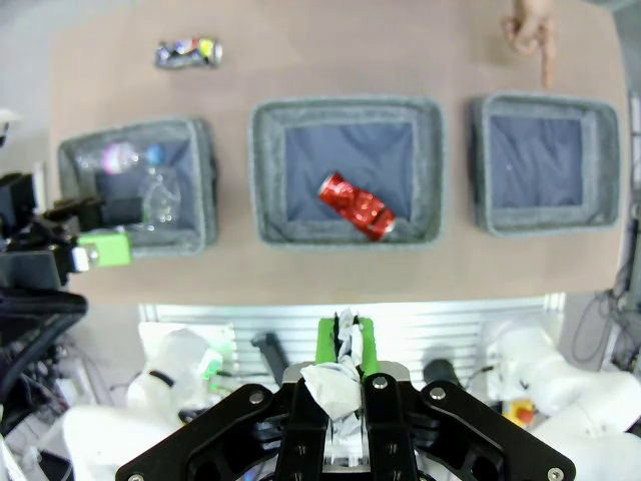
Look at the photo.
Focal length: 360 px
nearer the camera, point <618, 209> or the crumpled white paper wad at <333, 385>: the crumpled white paper wad at <333, 385>
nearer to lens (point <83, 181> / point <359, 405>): point <359, 405>
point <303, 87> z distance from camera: 22.1 inches
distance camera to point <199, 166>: 21.2 inches
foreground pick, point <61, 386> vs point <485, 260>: point <485, 260>
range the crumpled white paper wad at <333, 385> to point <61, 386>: 103.3 inches
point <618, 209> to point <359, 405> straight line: 26.0 inches
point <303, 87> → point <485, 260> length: 17.1 inches
